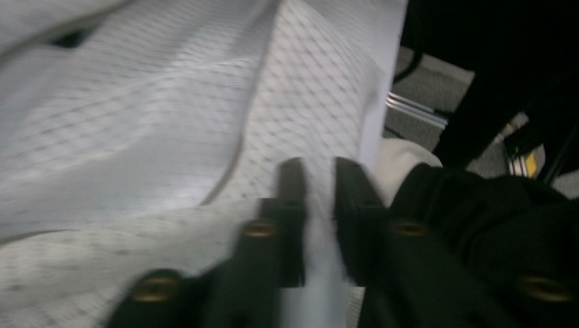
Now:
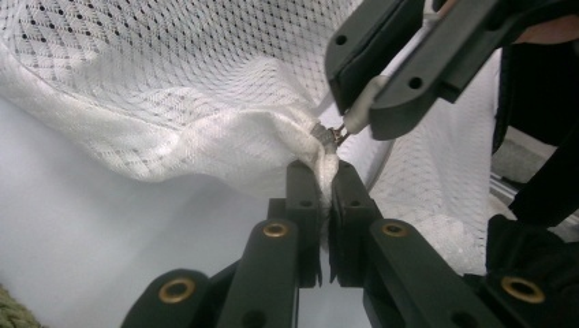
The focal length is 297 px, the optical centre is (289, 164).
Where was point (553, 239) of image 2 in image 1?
[472, 179]
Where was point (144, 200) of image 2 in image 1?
out of view
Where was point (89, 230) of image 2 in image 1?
out of view
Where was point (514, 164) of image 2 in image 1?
[444, 96]
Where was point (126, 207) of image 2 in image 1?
out of view
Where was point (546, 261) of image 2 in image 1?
[463, 211]
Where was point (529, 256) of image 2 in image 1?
[446, 207]
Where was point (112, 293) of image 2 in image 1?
out of view
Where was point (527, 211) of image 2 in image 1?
[451, 147]
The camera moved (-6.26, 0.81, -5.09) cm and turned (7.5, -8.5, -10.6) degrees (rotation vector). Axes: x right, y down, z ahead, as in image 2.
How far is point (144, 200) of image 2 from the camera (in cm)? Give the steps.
In image 1: out of view, so can't triangulate
Depth ≈ 15.4 cm
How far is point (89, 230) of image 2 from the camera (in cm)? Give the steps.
In image 1: out of view, so can't triangulate
Depth ≈ 13.9 cm
